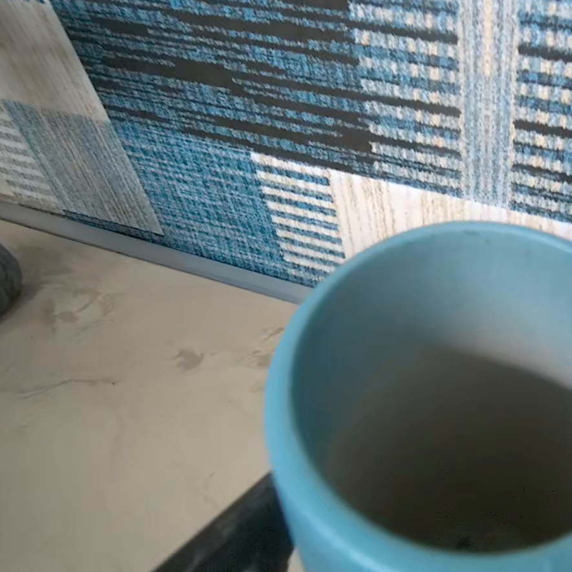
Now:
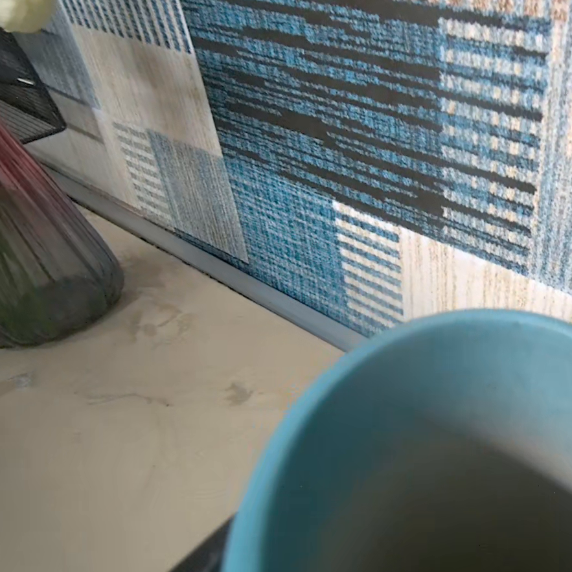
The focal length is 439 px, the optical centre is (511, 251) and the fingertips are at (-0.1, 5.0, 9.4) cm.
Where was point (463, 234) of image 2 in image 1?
[395, 166]
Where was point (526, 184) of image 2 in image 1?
[450, 108]
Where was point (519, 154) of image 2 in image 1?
[440, 79]
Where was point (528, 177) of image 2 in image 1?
[451, 100]
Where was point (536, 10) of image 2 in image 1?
out of view
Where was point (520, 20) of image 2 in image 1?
out of view
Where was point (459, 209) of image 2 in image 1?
[388, 142]
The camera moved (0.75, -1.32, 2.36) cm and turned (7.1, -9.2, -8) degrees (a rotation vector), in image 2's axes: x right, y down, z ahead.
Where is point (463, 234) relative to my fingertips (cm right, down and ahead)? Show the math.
Same point in image 1: (395, 166)
Lens distortion: small, but non-square pixels can throw off triangulation
Estimated depth ≈ 30.2 cm
Right of the camera = (x - centre x) * depth / focal length = (463 - 511) * 30.2 / 439 = -3.3 cm
Down from the camera = (y - centre y) * depth / focal length = (234 - 251) * 30.2 / 439 = -1.2 cm
Offset = (right, down, depth) - fingertips = (-3.3, -1.2, 30.2) - (-0.1, 5.0, 9.4) = (-3.2, -6.2, 20.8) cm
Between the fingers? no
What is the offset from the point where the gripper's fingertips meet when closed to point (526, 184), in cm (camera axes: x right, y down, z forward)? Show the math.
Same point in image 1: (450, 108)
Lens distortion: small, but non-square pixels can throw off triangulation
Estimated depth ≈ 26.0 cm
Right of the camera ≈ 0.9 cm
Down from the camera ≈ -3.7 cm
Offset = (right, down, depth) - fingertips = (0.9, -3.7, 26.0) - (-0.1, 5.0, 9.4) = (1.0, -8.7, 16.6) cm
Between the fingers? no
